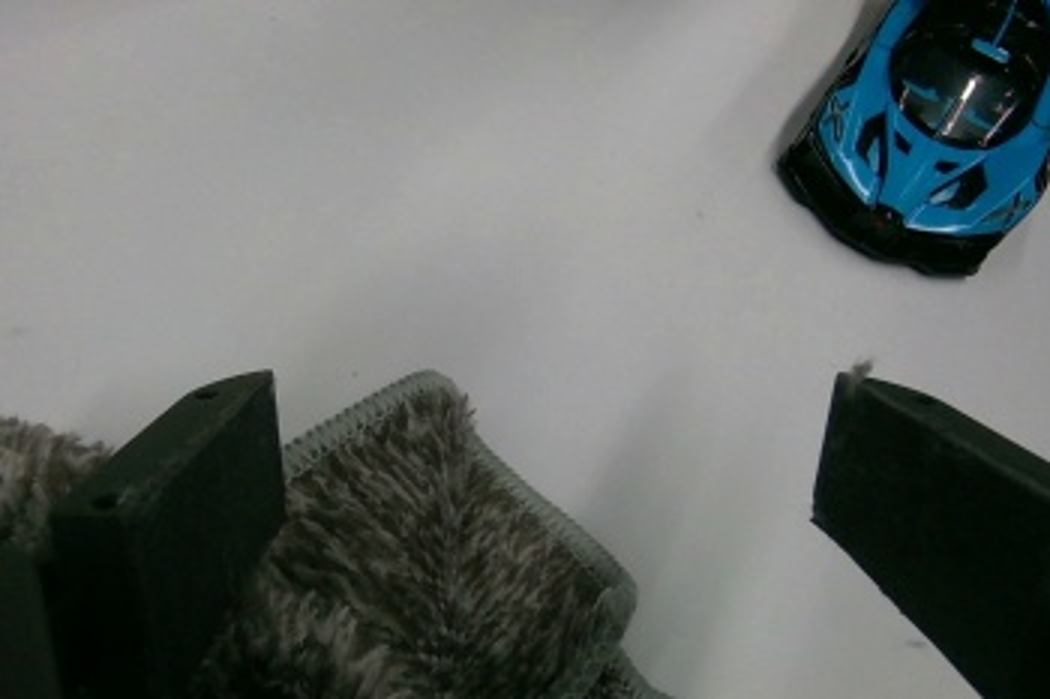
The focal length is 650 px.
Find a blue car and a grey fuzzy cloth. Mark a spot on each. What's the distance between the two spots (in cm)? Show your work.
Blue car: pixel (913, 163), depth ≈ 18.8 cm
Grey fuzzy cloth: pixel (436, 607), depth ≈ 11.3 cm
Offset across the image ≈ 16.6 cm
Depth offset = 18.8 - 11.3 = 7.5 cm
Straight-line distance = √(offset across the image² + depth offset²) = √(16.6² + 7.5²) = 18.2 cm
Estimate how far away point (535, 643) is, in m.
0.129
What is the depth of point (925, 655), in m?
0.146
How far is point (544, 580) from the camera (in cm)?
13.6
